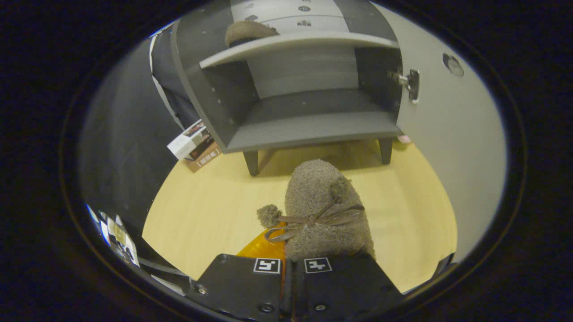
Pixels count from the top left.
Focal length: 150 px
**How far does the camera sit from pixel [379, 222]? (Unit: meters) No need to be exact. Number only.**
0.22

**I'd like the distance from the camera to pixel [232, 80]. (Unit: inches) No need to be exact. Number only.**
11

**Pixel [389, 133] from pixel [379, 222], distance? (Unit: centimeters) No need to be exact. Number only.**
19

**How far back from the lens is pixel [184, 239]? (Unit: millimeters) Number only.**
261

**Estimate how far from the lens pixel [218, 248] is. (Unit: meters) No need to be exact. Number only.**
0.24

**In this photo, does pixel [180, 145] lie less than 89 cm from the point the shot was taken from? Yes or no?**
Yes.

